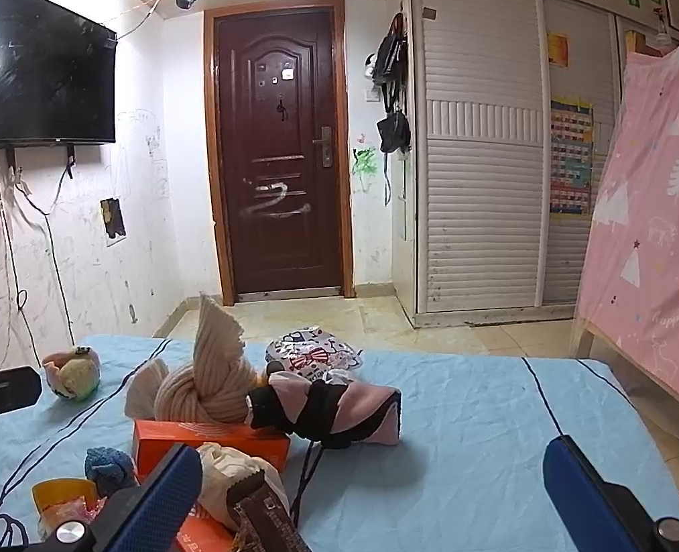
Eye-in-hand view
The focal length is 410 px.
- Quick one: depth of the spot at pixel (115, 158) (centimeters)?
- 177.6cm
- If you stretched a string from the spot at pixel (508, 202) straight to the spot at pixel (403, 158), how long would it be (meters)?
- 0.618m
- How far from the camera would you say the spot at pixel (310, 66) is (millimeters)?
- 2433mm
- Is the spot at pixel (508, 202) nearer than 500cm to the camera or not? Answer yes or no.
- yes
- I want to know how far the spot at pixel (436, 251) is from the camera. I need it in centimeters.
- 214.0cm
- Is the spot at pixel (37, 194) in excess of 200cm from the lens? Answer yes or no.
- no
